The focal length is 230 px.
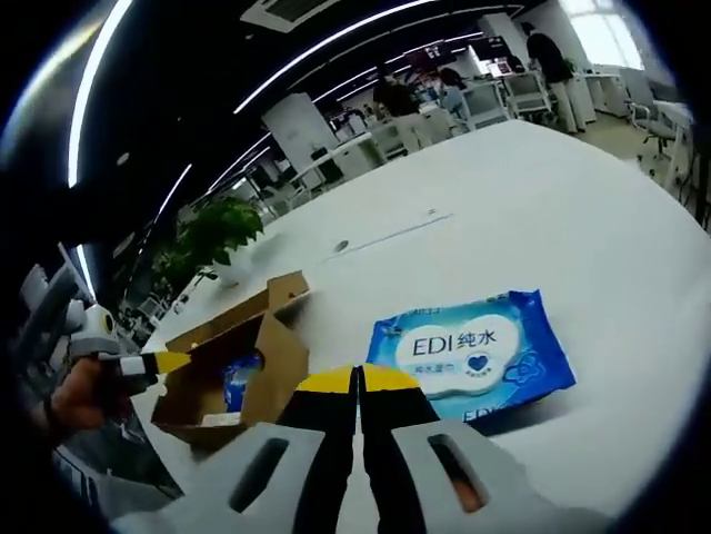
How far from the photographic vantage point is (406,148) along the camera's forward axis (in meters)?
2.483

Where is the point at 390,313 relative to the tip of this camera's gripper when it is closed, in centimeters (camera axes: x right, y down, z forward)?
(3.3, 1.1, 17.2)

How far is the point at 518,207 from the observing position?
0.313 meters

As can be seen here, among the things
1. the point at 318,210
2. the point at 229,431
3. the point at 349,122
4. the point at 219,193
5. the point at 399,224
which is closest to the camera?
the point at 229,431

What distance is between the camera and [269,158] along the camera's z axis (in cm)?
519.1

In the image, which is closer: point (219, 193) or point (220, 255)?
point (220, 255)

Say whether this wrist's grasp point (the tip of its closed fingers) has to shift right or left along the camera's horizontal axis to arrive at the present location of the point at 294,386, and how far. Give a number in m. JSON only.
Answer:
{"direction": "left", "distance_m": 0.084}

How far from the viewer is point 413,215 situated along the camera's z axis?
469 mm

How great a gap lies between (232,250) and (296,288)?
0.405 m

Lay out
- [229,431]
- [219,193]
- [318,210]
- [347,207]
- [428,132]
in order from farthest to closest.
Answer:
[219,193] → [428,132] → [318,210] → [347,207] → [229,431]

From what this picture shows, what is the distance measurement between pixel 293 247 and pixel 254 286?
6.63 inches

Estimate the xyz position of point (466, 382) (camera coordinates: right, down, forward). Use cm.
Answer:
(8.3, 9.1, 14.7)

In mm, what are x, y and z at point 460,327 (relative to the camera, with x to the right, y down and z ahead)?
(93, 58, 189)

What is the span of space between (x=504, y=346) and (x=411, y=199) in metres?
0.438

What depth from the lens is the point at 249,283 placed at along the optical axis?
0.679m

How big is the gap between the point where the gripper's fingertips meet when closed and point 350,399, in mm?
52

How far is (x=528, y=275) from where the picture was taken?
0.221 metres

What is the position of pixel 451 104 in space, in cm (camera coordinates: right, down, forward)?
(95.5, -159.5, 181.9)

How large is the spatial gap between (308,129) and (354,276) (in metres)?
5.599

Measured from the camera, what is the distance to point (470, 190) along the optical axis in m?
0.427

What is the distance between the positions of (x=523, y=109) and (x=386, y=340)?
313.7 cm

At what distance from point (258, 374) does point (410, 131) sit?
2710 mm

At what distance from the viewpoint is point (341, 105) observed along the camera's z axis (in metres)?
4.951

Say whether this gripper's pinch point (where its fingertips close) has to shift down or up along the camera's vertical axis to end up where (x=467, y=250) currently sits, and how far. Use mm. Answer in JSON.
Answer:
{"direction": "up", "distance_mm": 72}

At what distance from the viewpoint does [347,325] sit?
0.323m

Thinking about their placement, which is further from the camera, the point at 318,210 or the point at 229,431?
the point at 318,210

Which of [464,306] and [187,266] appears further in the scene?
[187,266]
